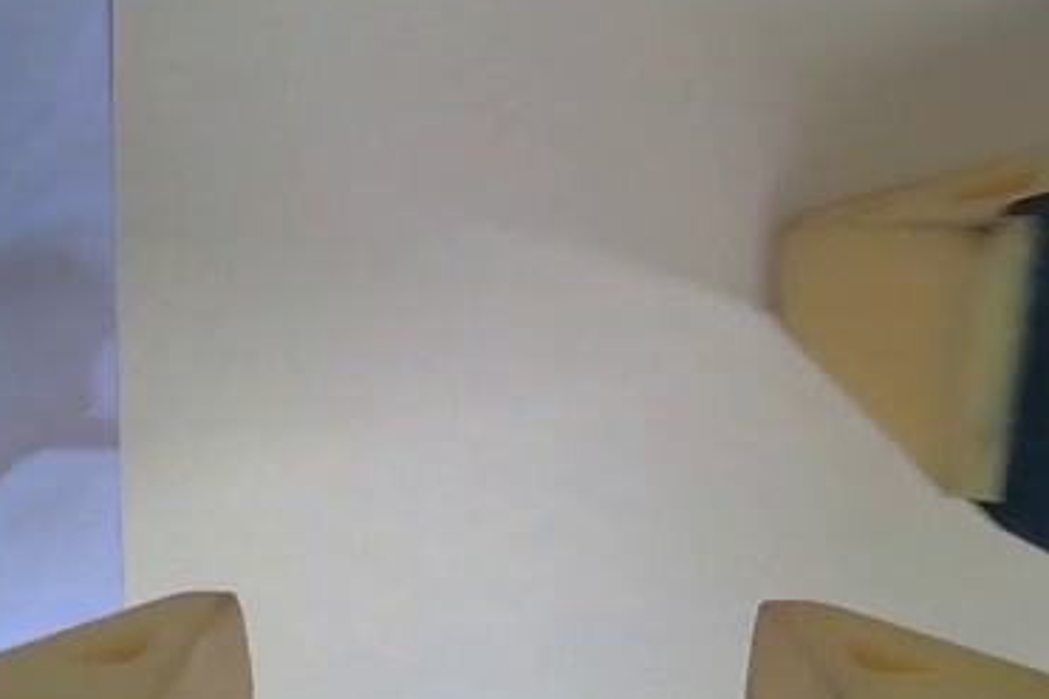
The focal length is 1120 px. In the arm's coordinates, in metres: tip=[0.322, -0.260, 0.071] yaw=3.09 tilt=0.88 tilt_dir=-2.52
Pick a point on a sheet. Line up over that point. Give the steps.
Sheet: at (538, 69)
Going straight down, the gripper lands at: (174, 541)
Gap right in the picture ≈ 0.060 m
Gap up in the picture ≈ 0.066 m
Picture right, in the arm's axes = (cos(yaw), sin(yaw)) = (cos(3.09), sin(3.09)) = (-0.999, 0.052)
Picture up, in the arm's axes = (-sin(yaw), cos(yaw)) = (-0.052, -0.999)
Move = gap right * picture right + gap up * picture up = 0.060 * (-0.999, 0.052) + 0.066 * (-0.052, -0.999) = (-0.063, -0.063) m
Target = tip + move = (0.322, -0.260) + (-0.063, -0.063) = (0.259, -0.323) m
Length of the move = sqrt((-0.063)^2 + (-0.063)^2) = 0.089 m
Lined up before the move (within 0.02 m)? 0.089 >= 0.02, so no
